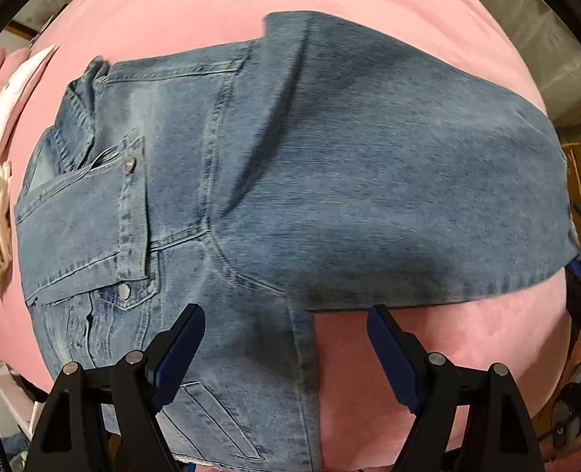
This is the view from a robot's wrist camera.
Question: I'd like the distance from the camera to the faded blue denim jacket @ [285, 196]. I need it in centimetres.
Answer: It's about 17.6 centimetres away.

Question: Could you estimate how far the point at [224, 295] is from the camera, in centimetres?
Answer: About 18.2 centimetres.

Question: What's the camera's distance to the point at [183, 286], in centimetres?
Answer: Estimated at 18.7 centimetres.

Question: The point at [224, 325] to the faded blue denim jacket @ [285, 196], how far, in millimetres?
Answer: Approximately 110 millimetres.

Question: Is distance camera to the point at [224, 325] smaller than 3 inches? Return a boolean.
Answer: false

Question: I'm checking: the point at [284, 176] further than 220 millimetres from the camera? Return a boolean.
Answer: false

